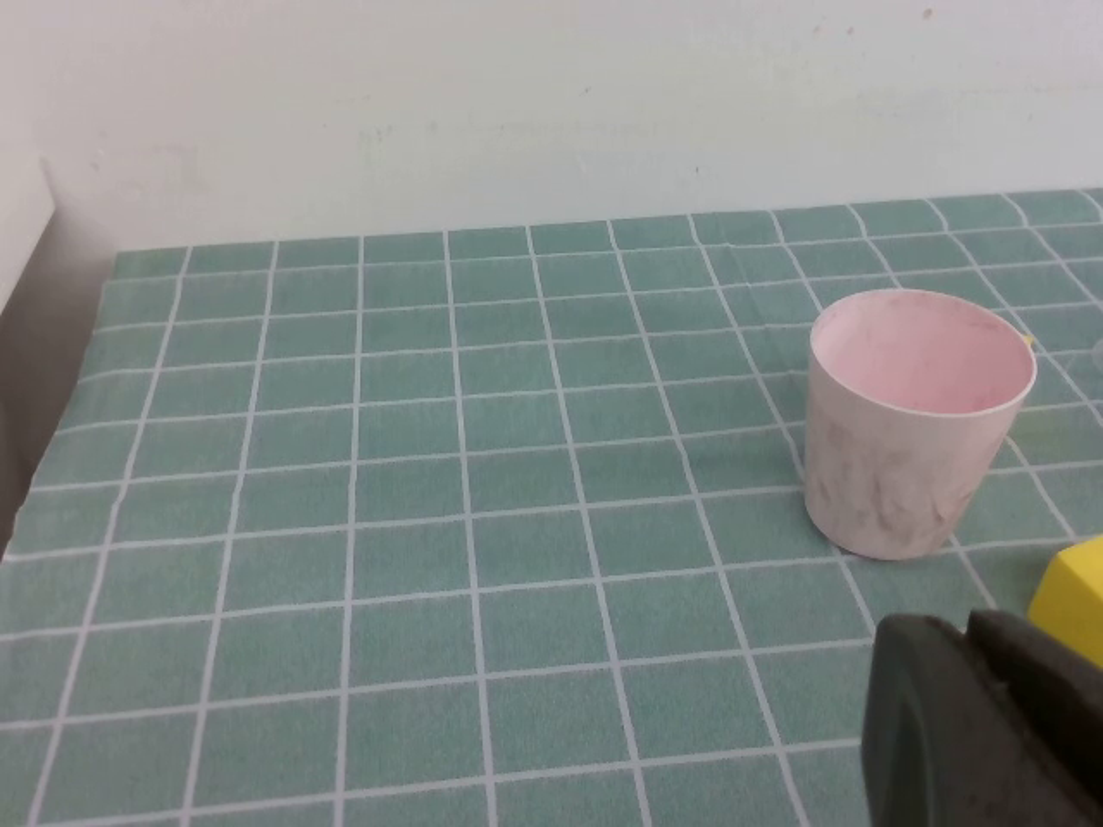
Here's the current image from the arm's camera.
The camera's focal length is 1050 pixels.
Question: Tell me the actual length of the pink cup.
[A] 5.4 cm
[B] 10.5 cm
Answer: B

Question: Estimate depth: the pink cup.
[A] 168.4 cm
[B] 36.9 cm
[C] 78.9 cm
Answer: B

